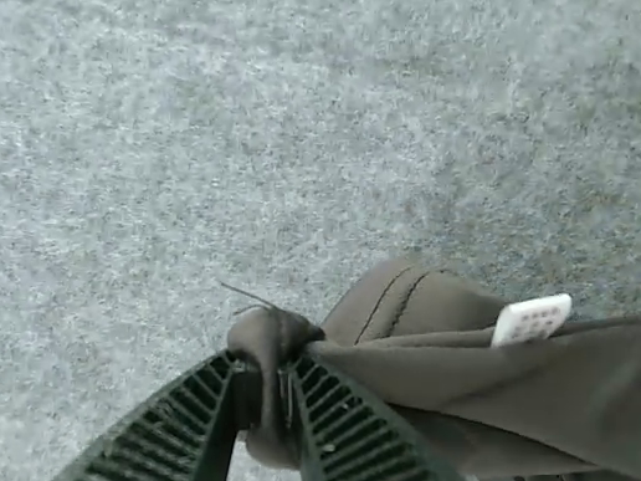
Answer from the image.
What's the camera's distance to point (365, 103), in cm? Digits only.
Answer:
19.2
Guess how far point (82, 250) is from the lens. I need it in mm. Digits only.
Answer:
209
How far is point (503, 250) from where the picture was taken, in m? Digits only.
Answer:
0.193
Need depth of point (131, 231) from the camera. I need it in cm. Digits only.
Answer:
20.6
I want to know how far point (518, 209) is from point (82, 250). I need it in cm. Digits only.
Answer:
15.6
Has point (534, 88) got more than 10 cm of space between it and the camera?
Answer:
yes
